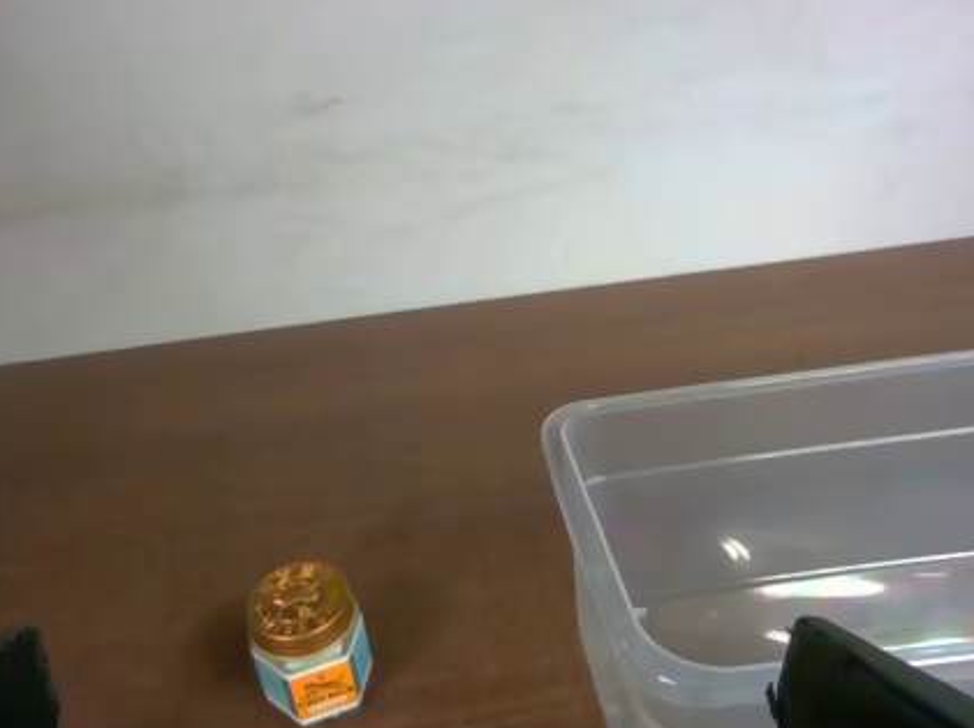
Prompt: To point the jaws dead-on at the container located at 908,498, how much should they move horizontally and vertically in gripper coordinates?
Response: right 8.5 inches, then down 4.5 inches

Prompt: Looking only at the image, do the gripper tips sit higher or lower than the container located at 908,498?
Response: lower

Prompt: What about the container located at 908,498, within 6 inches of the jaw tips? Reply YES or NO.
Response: NO

